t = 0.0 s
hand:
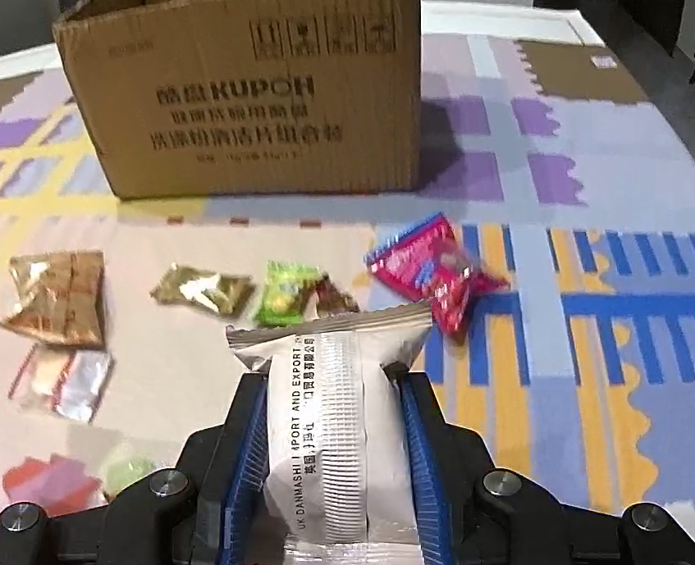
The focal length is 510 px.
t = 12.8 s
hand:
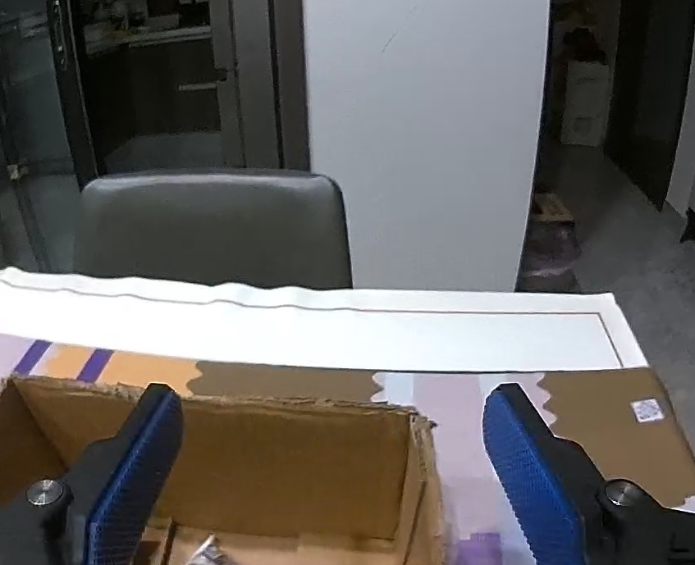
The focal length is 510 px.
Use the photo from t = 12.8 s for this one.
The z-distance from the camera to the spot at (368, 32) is 108.9 cm.
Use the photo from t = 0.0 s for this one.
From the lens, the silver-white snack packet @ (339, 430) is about 9.5 cm away.
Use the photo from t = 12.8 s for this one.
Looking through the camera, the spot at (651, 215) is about 229.7 cm away.
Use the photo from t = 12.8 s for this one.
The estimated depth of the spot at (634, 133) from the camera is 261.9 cm.
